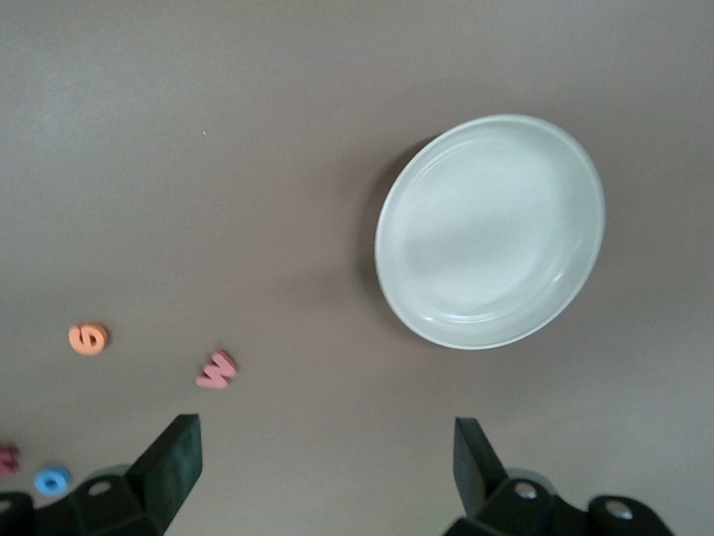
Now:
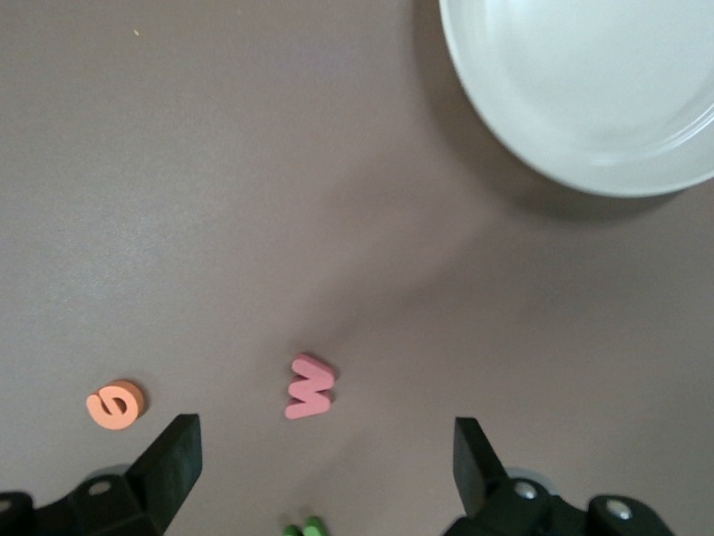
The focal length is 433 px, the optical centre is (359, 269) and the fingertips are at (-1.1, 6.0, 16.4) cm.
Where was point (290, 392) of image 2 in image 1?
[204, 370]
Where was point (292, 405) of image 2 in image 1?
[202, 378]
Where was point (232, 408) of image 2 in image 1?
[162, 365]
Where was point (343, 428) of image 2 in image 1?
[230, 403]
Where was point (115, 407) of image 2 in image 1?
[88, 340]
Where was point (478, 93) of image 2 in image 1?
[383, 264]
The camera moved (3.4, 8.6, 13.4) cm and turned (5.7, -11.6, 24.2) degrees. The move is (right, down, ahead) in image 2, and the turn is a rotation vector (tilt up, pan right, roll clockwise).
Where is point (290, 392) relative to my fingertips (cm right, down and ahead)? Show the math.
Match in image 1: (204, 370)
Lens distortion: small
Corrected for the turn = (204, 370) rotated by (-5.7, 11.6, -24.2) degrees = (354, 448)
Parallax in x = 354 - 290 = 64 px
Pixels from centre = 354 - 359 = -5 px
Depth = (focal length * move right - pixels from centre * move ahead) / parallax = (433 * 3.4 - (-5) * 13.4) / 64 = (1472.2 - (-67)) / 64 = 1539.2 / 64 = 24.1 cm
Right of the camera = (x - centre x) * depth / focal length = (290 - 359) * 24.1 / 433 = -3.8 cm
Down from the camera = (y - centre y) * depth / focal length = (392 - 269) * 24.1 / 433 = 6.8 cm
From the fingertips = (right, down, depth) - fingertips = (-3.8, 6.8, 24.1) - (-1.1, 6.0, 16.4) = (-2.7, 0.8, 7.7) cm
Between the fingers? no
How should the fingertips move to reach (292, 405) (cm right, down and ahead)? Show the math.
Match in image 1: (202, 378)
Lens distortion: small
Corrected for the turn = (202, 378) rotated by (-5.7, 11.6, -24.2) degrees = (355, 456)
Parallax in x = 355 - 292 = 63 px
Pixels from centre = 355 - 359 = -4 px
Depth = (focal length * move right - pixels from centre * move ahead) / parallax = (433 * 3.4 - (-4) * 13.4) / 63 = (1472.2 - (-53.6)) / 63 = 1525.8 / 63 = 24.2 cm
Right of the camera = (x - centre x) * depth / focal length = (292 - 359) * 24.2 / 433 = -3.7 cm
Down from the camera = (y - centre y) * depth / focal length = (405 - 269) * 24.2 / 433 = 7.6 cm
From the fingertips = (right, down, depth) - fingertips = (-3.7, 7.6, 24.2) - (-1.1, 6.0, 16.4) = (-2.6, 1.6, 7.8) cm
Between the fingers? no
